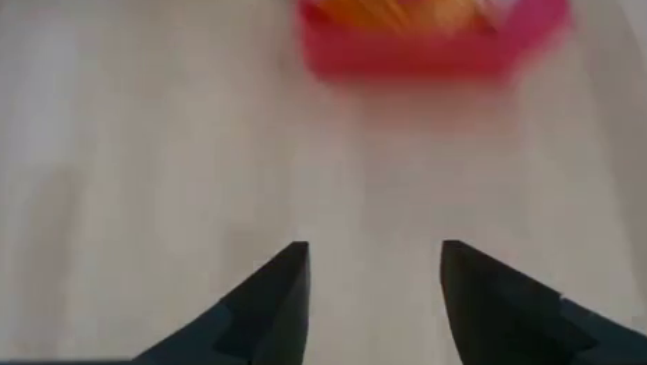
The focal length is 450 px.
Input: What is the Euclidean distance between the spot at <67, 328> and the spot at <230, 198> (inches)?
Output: 4.8
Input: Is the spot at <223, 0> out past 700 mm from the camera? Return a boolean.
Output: False
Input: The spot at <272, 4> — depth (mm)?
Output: 352
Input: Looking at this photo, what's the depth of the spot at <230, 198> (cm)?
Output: 29.9
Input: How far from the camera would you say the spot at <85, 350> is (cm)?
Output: 26.4
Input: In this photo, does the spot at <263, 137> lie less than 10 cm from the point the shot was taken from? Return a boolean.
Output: False
